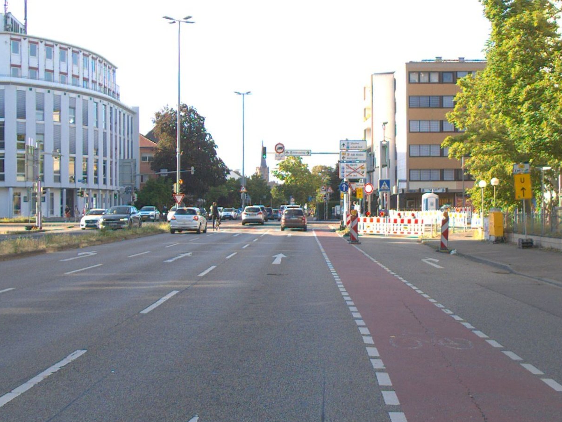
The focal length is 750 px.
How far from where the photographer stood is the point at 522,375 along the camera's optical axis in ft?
23.2

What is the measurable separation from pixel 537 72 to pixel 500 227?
8250 mm

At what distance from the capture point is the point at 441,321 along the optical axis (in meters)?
10.4

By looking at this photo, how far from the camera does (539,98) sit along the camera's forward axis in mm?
24145

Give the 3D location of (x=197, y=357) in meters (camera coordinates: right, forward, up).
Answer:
(-0.85, 7.73, -1.42)

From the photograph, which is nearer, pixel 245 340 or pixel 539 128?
pixel 245 340

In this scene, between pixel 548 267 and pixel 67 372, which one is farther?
pixel 548 267

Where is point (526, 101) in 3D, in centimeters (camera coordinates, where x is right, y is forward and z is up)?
(787, 2407, 334)

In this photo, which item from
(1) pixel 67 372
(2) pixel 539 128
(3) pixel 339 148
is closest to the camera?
(1) pixel 67 372

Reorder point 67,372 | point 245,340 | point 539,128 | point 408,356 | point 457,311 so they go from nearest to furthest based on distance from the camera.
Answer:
point 67,372 < point 408,356 < point 245,340 < point 457,311 < point 539,128

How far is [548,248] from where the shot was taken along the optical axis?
25.9m

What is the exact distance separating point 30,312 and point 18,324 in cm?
121

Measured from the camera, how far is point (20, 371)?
7.04 metres

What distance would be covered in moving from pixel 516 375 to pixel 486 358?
0.82m

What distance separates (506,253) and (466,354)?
59.0ft

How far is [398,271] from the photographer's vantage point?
62.5ft

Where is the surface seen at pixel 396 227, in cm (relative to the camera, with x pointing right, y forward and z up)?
(661, 4319, -91)

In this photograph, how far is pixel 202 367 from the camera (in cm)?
726

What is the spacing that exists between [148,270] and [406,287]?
6.60 meters

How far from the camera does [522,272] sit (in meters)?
19.6

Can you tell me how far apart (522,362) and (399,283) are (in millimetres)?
8010

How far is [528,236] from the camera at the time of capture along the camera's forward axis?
28963 mm

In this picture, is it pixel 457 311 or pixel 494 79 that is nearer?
pixel 457 311
